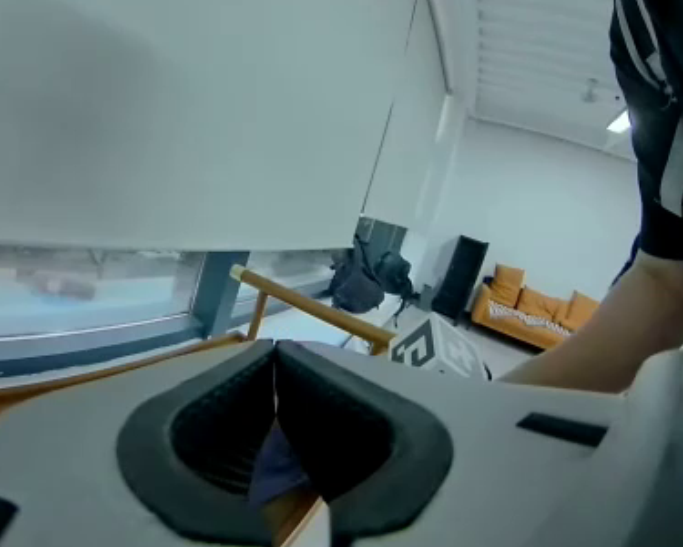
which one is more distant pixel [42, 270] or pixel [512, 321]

pixel [512, 321]

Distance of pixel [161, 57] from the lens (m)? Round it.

0.3

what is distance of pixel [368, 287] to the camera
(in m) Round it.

1.7

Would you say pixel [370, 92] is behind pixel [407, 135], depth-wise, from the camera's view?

Nope

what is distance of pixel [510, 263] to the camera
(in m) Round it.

3.8

